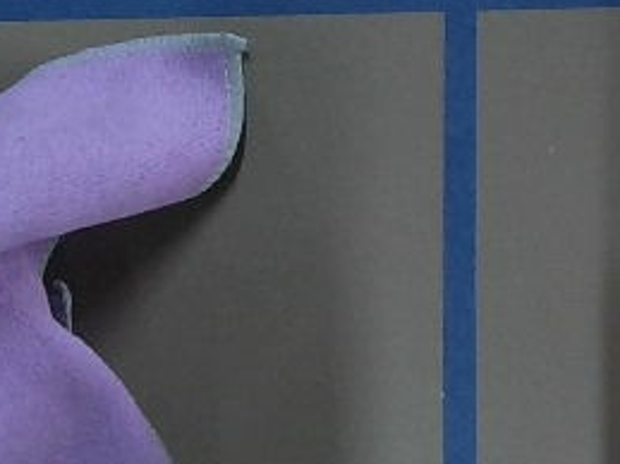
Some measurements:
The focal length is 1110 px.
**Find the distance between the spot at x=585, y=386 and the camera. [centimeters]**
34 cm

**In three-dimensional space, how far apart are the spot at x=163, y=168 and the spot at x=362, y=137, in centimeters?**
6 cm

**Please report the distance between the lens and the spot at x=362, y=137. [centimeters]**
35 cm

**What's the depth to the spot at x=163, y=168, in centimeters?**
33 cm

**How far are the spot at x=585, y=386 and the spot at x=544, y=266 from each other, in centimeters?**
4 cm

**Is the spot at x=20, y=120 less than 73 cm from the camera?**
Yep

